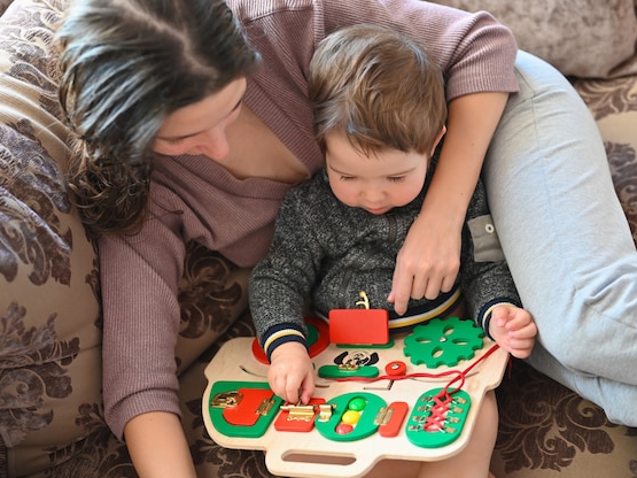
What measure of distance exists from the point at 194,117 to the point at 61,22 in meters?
0.22

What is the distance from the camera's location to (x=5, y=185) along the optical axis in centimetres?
114

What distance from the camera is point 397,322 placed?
53.6 inches

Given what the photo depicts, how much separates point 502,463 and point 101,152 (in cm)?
70

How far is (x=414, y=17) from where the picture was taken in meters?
1.39

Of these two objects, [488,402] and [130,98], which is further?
[488,402]

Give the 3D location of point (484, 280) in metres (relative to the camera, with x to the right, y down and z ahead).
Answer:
(0.26, 0.06, 1.36)

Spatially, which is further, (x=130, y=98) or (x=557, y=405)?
(x=557, y=405)

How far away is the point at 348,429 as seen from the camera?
1.19 metres

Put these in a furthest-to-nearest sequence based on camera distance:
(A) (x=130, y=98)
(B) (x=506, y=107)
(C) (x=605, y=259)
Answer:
(B) (x=506, y=107) → (C) (x=605, y=259) → (A) (x=130, y=98)

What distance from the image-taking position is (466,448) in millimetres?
1206

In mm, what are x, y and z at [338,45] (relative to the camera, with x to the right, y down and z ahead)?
(28, -280, 1283)

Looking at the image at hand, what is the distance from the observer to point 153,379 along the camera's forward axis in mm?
1244

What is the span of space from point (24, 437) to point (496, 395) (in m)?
0.69

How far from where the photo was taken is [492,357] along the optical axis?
1.26 m

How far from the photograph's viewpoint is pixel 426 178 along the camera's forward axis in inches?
55.8

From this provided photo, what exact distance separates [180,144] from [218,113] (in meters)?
0.07

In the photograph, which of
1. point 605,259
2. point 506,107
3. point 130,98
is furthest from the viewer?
point 506,107

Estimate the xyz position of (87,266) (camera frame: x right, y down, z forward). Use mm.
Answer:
(-325, 38, 1251)

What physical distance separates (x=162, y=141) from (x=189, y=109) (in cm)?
8

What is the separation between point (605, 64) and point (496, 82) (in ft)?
1.59

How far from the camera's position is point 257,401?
1272 millimetres

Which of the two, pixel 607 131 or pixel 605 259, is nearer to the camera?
pixel 605 259
